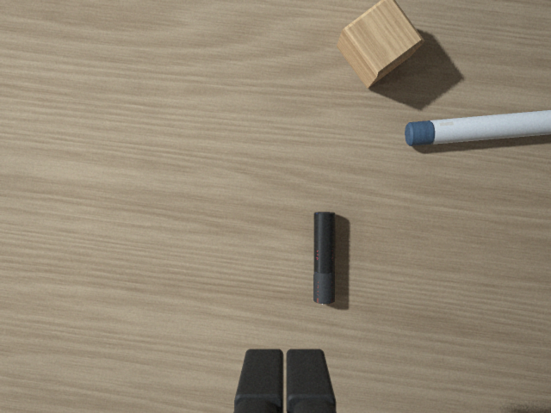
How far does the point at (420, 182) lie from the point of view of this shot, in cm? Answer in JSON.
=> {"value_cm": 21.4}
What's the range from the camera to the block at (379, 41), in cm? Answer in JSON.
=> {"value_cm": 18.6}
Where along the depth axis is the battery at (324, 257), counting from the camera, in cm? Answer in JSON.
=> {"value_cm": 20.7}
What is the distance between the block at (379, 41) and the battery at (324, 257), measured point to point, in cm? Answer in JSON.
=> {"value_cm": 10.0}
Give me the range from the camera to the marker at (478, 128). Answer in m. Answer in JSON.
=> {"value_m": 0.201}
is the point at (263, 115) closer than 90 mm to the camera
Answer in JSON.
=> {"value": false}
